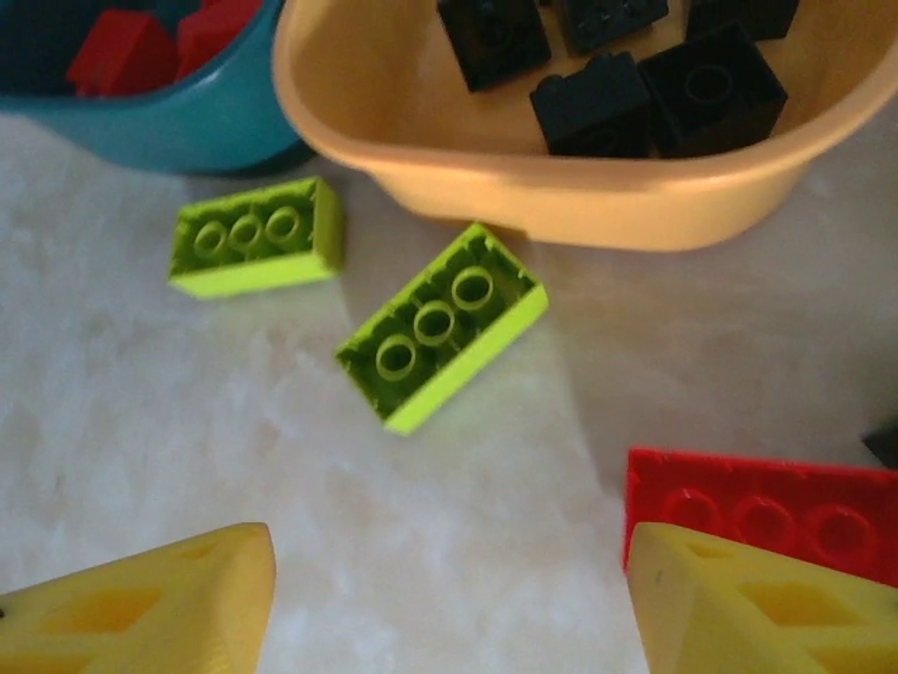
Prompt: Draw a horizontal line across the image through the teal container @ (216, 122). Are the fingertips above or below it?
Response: Below.

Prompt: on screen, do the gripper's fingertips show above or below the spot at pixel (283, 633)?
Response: Above.

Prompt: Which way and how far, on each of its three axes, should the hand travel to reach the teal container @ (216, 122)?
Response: 8.0 centimeters left, then 5.9 centimeters up, then 13.5 centimeters forward.

